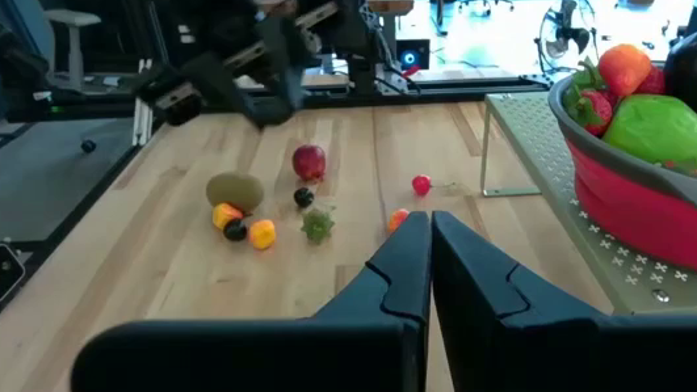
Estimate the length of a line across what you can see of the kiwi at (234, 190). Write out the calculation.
Actual span ≈ 6.6 cm
Edges: (208, 184), (262, 197)
Span in pixels = sqrt((262 - 208)^2 + (197 - 184)^2) = 56 px
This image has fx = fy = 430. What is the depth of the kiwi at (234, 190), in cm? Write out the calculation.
Distance from the camera = focal length * actual span / span in pixels = 430 * 6.6 / 56 = 50.7 cm
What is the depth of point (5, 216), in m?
0.532
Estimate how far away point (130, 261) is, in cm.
45.8
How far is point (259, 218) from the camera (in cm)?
52.1
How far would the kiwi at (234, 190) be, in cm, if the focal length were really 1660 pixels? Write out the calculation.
Distance from the camera = focal length * actual span / span in pixels = 1660 * 6.6 / 56 = 195.6 cm
